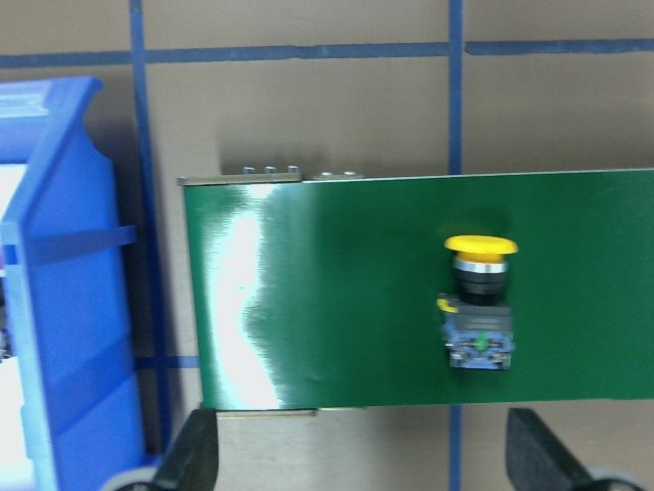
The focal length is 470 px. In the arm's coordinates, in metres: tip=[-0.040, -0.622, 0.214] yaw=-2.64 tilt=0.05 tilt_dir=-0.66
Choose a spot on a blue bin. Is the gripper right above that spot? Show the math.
Blue bin: pixel (62, 235)
Going straight down, the gripper lands at: (355, 319)
Gap right in the image ≈ -0.170 m
Gap up in the image ≈ 0.061 m
Image right, in the arm's axes = (cos(yaw), sin(yaw)) = (cos(-2.64), sin(-2.64)) = (-0.877, -0.481)
Image up, in the arm's axes = (-sin(yaw), cos(yaw)) = (0.481, -0.877)
Move = gap right * image right + gap up * image up = -0.170 * (-0.877, -0.481) + 0.061 * (0.481, -0.877) = (0.178, 0.028) m
Target = tip + move = (-0.040, -0.622) + (0.178, 0.028) = (0.138, -0.594) m
Distance to move = sqrt(0.178^2 + 0.028^2) = 0.180 m
Lined up (within 0.02 m)? 0.180 >= 0.02, so no
